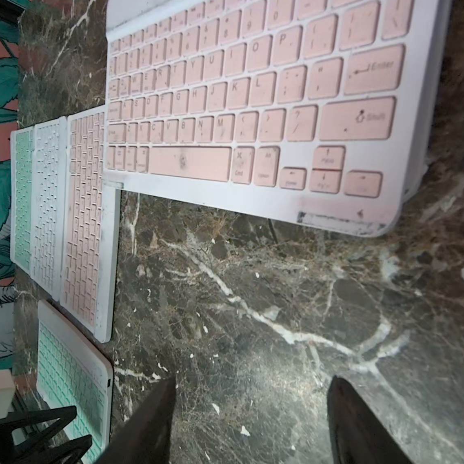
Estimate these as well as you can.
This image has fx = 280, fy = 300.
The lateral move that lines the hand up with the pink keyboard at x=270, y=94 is 9 mm right.
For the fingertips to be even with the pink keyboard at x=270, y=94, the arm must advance 86 mm.
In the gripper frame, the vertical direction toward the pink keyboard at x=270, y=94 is up.
